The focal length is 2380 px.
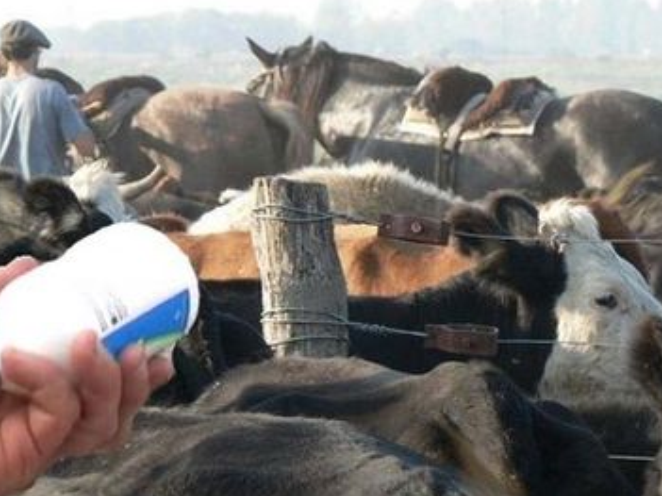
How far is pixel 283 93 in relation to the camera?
816 inches

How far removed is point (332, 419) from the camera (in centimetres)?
504

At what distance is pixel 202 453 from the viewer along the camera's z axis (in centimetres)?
445

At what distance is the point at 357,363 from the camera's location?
19.6 feet

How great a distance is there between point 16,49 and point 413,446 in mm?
7585

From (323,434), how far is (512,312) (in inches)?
141

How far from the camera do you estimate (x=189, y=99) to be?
19.5 m

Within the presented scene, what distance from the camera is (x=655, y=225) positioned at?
12922 millimetres

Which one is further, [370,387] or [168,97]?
[168,97]

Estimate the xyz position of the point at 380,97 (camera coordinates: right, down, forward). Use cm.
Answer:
(42, -129, 2029)

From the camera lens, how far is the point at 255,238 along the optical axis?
742 cm

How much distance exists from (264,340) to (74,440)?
15.8 feet

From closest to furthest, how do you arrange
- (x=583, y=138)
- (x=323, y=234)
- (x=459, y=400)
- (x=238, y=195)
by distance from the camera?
1. (x=459, y=400)
2. (x=323, y=234)
3. (x=238, y=195)
4. (x=583, y=138)

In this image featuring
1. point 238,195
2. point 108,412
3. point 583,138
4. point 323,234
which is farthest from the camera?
point 583,138

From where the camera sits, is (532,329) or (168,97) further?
(168,97)

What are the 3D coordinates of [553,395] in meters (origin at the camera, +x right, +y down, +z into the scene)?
(0.71, 0.47, 7.62)

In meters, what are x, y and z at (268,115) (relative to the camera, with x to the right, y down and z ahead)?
(-0.51, -1.07, 19.28)

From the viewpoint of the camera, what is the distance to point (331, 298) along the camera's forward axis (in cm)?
738

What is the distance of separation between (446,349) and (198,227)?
9.73 ft

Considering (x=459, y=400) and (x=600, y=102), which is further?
(x=600, y=102)

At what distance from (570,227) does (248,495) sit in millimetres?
4119

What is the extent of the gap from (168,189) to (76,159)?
354cm

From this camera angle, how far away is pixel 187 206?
46.7 feet
